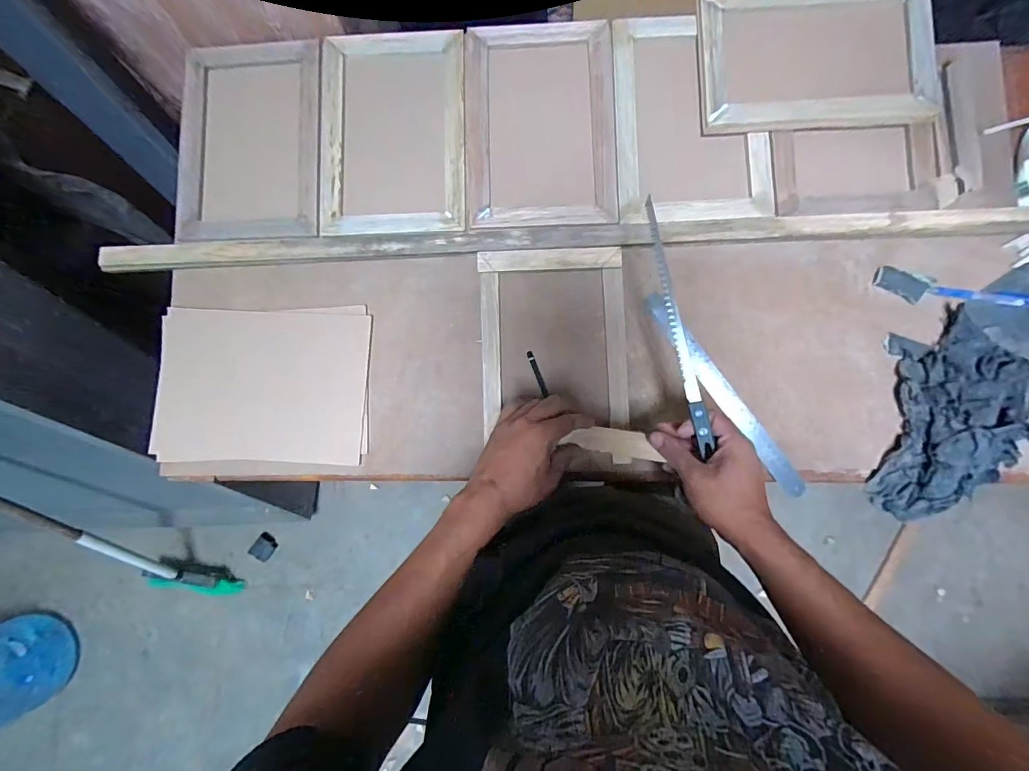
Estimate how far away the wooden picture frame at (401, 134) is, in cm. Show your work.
Edges: (392, 33), (392, 234)
Physical size ≈ 28.7 cm
Apparent size = 234 − 33 = 201 px
Focal length ≈ 450 px
Distance = focal length × physical size ÷ apparent size = 450 × 28.7 ÷ 201 = 64.3 cm
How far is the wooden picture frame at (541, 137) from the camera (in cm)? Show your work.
Edges: (541, 24), (541, 226)
Physical size ≈ 28.6 cm
Apparent size = 226 − 24 = 202 px
Distance = focal length × physical size ÷ apparent size = 450 × 28.6 ÷ 202 = 63.7 cm
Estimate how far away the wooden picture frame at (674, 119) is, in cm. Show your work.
Edges: (691, 15), (691, 221)
Physical size ≈ 28.2 cm
Apparent size = 221 − 15 = 206 px
Distance = focal length × physical size ÷ apparent size = 450 × 28.2 ÷ 206 = 61.6 cm
